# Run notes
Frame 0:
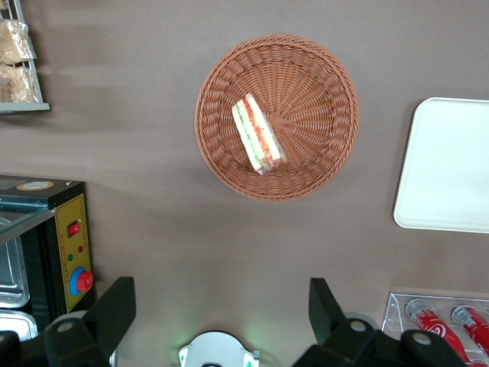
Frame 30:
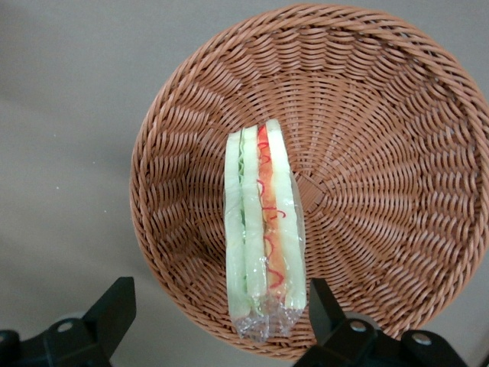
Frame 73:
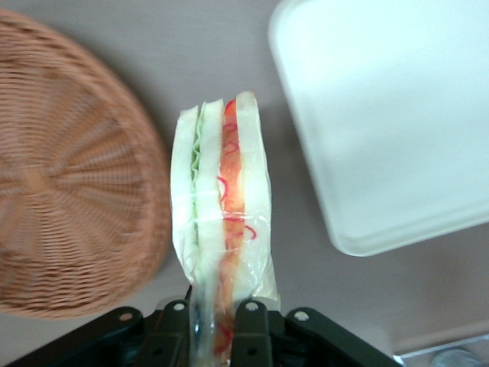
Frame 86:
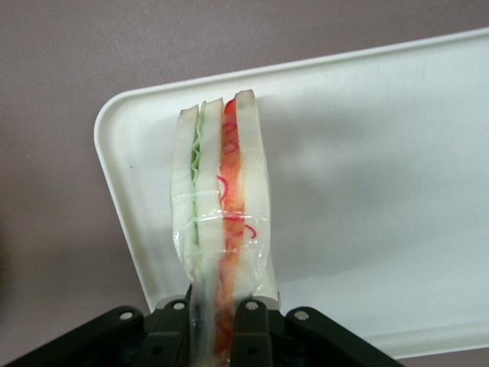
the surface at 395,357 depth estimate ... 27.6 cm.
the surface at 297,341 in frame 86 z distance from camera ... 10.3 cm.
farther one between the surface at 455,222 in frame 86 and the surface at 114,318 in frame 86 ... The surface at 455,222 in frame 86.
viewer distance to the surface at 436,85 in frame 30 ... 22.2 cm.
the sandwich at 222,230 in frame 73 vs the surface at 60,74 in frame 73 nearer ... The sandwich at 222,230 in frame 73.
